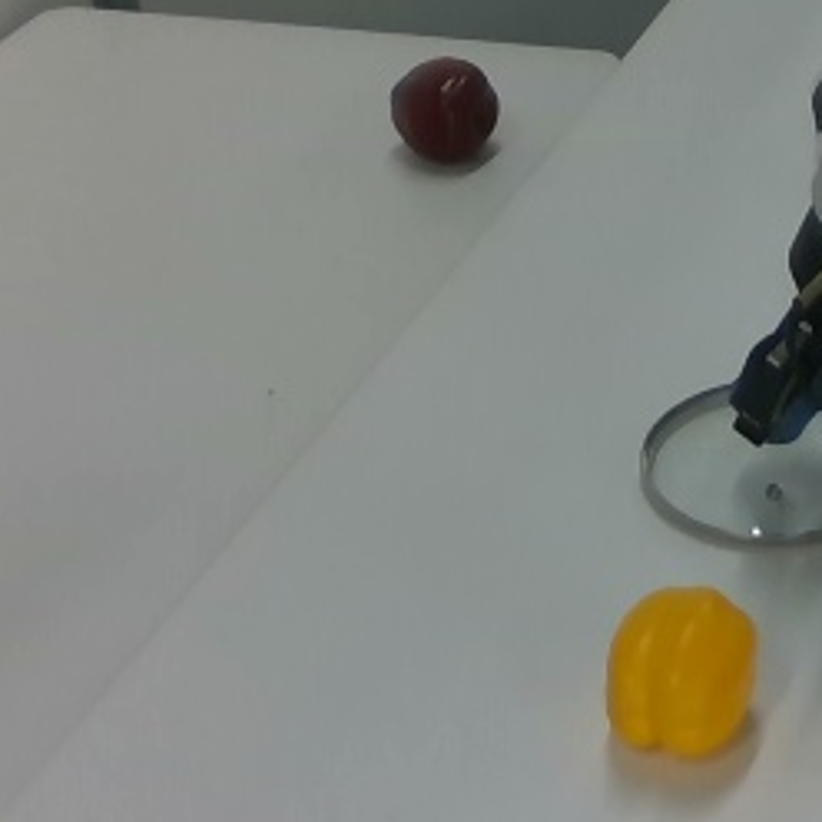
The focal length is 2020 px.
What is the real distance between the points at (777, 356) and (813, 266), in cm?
5.4
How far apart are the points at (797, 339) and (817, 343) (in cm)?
1.2
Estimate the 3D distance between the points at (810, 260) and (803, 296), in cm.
2.3
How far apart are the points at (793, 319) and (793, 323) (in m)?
0.003
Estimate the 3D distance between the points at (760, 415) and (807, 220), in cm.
11.7
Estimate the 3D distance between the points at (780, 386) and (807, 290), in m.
0.054
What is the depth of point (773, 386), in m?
1.108
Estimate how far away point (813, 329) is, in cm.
110.6
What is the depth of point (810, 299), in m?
1.095
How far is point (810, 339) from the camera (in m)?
1.108
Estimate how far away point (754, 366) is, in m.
1.107
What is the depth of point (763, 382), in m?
1.114
